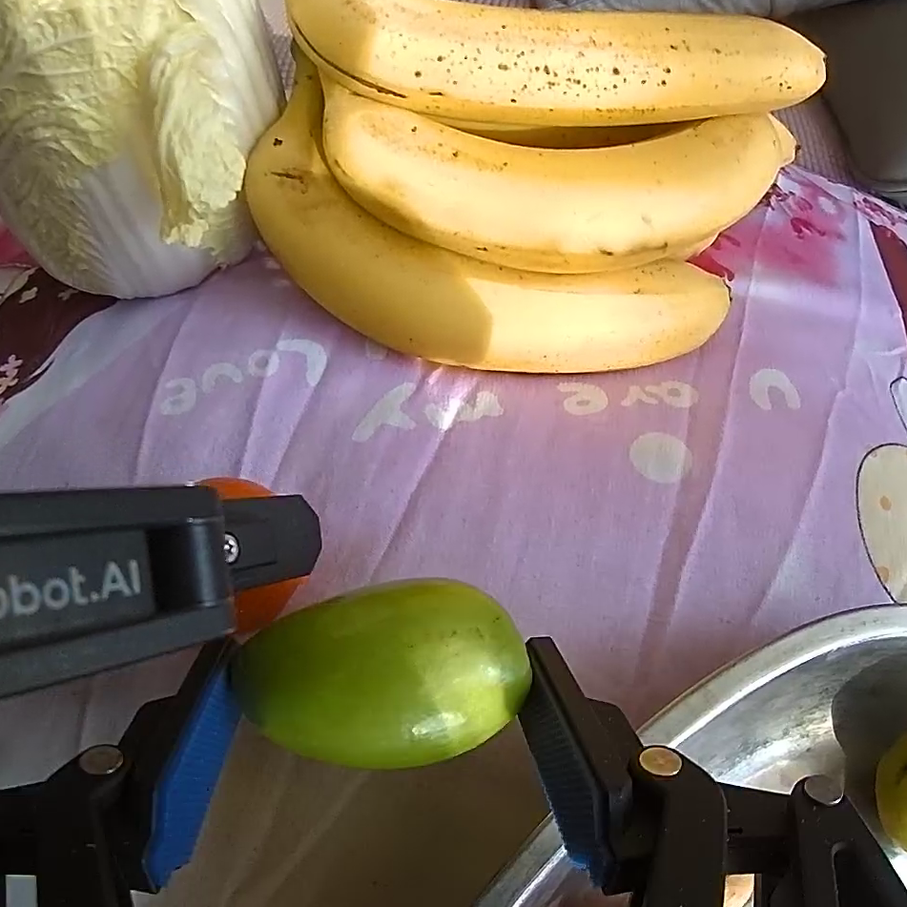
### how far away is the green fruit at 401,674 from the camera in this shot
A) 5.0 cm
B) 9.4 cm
B

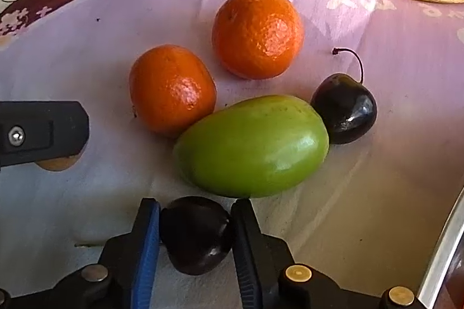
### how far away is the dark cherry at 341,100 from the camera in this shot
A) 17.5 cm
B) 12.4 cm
B

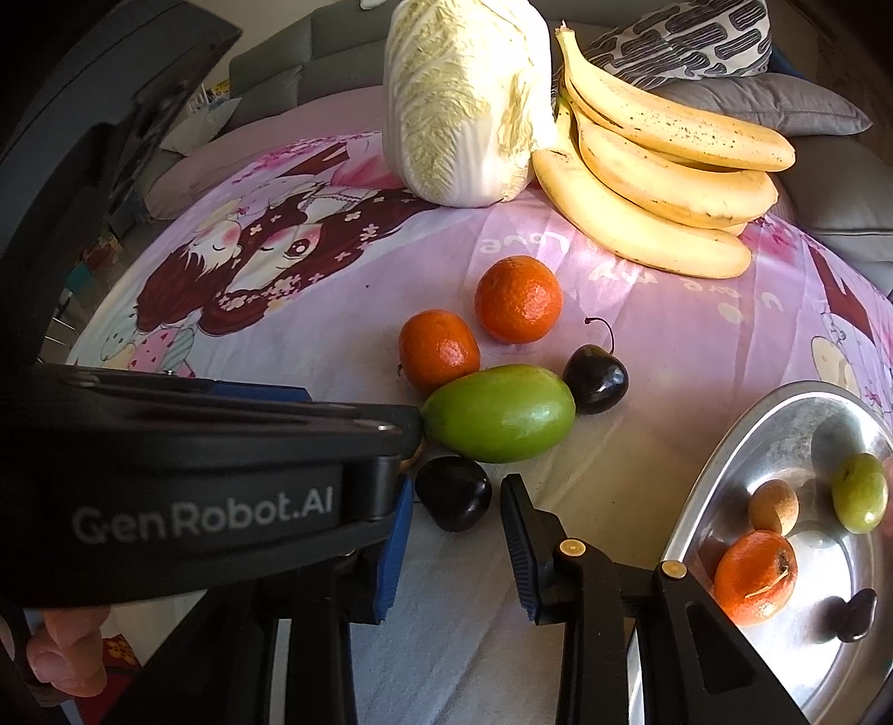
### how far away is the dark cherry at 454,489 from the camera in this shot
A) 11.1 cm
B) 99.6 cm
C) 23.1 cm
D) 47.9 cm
A

